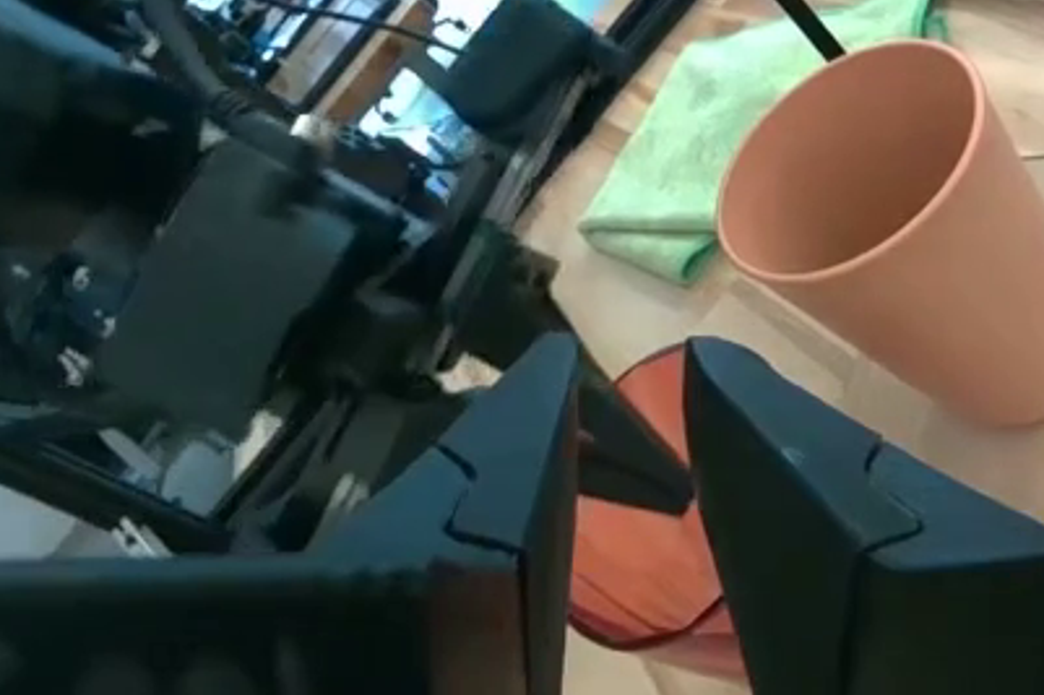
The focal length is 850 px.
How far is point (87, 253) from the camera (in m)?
0.22
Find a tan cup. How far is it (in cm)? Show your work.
Pixel: (881, 212)
Endpoints: (808, 80), (985, 422)
Apparent span = sqrt((985 - 808)^2 + (422 - 80)^2) = 385 px
Physical span: about 12.9 cm
Depth = focal length * physical span / apparent span = 850 * 12.9 / 385 = 28.5 cm
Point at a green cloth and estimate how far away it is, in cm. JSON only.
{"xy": [652, 217], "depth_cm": 58.0}
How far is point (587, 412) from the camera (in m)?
0.22
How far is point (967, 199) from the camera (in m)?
0.21
